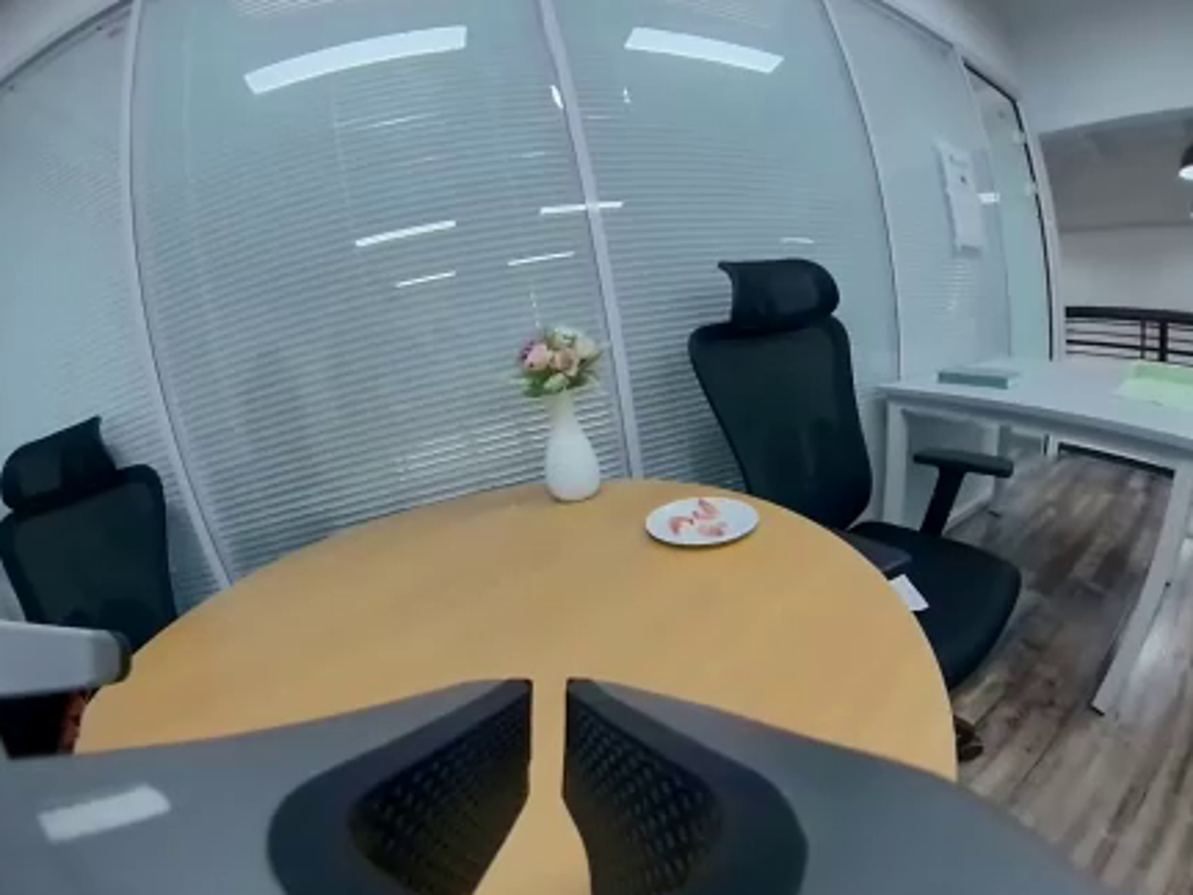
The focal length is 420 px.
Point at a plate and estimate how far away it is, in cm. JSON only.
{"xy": [705, 523], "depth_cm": 56.7}
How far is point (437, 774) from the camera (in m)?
0.065
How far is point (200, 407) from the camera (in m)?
0.831
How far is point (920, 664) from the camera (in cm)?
24.8
